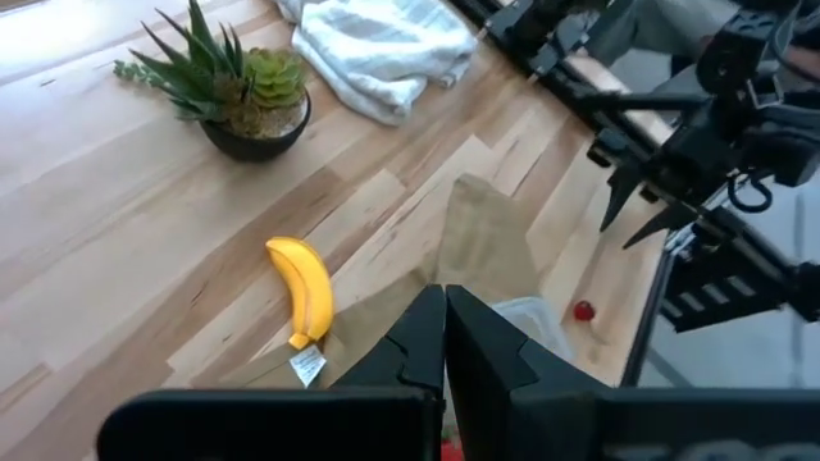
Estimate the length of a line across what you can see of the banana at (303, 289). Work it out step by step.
True size ≈ 9.0 cm
Edge pixels: (291, 238), (316, 340)
Apparent size = √((316 − 291)² + (340 − 238)²) = 105 px
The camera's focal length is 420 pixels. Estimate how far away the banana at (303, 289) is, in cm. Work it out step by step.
Depth = focal length × true size ÷ apparent size = 420 × 9.0 ÷ 105 = 36.0 cm
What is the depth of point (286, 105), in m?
0.372
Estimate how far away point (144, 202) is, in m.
0.351
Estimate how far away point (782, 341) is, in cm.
220.9
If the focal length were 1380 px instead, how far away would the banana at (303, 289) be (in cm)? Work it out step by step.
Depth = focal length × true size ÷ apparent size = 1380 × 9.0 ÷ 105 = 118.3 cm
